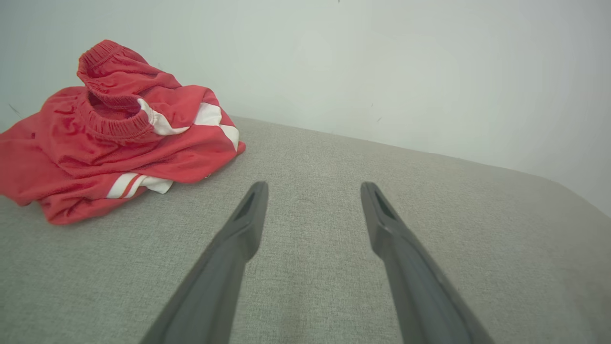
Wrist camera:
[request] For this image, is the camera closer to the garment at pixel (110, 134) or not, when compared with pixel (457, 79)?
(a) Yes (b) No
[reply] (a) Yes
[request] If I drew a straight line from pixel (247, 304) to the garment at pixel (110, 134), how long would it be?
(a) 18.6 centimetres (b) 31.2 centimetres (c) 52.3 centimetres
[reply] (a) 18.6 centimetres
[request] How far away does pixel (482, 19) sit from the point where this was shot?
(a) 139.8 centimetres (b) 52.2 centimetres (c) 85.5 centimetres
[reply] (b) 52.2 centimetres
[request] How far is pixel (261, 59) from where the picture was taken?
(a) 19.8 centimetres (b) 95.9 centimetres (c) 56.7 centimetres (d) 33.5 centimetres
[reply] (c) 56.7 centimetres
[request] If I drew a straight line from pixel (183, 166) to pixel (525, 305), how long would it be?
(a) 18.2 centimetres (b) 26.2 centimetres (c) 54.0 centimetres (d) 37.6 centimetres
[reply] (d) 37.6 centimetres
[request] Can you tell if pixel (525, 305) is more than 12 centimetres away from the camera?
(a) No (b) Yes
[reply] (b) Yes
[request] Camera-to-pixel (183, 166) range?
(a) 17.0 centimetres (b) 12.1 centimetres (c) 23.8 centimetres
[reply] (c) 23.8 centimetres
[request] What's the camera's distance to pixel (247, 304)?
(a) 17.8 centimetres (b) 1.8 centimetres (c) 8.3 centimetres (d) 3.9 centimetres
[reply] (a) 17.8 centimetres
